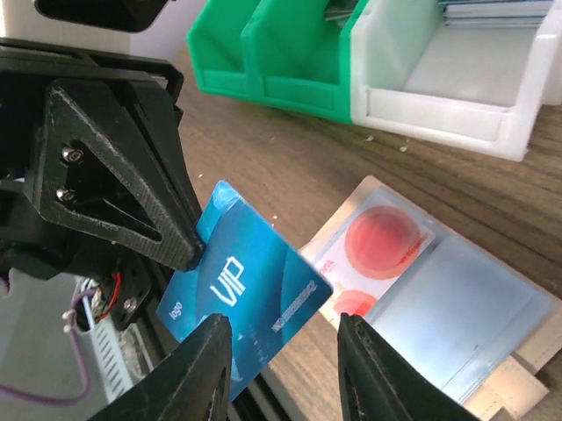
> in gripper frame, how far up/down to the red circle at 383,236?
It's 4.8 centimetres down.
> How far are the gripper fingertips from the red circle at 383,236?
Around 16.6 centimetres, I'd say.
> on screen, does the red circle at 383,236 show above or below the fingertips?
In the image, the red circle at 383,236 is above the fingertips.
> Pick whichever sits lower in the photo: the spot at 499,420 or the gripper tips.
In the photo, the spot at 499,420 appears lower than the gripper tips.
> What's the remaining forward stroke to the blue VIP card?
Roughly 2.8 centimetres.
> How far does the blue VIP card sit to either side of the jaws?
It's 1.2 centimetres left.
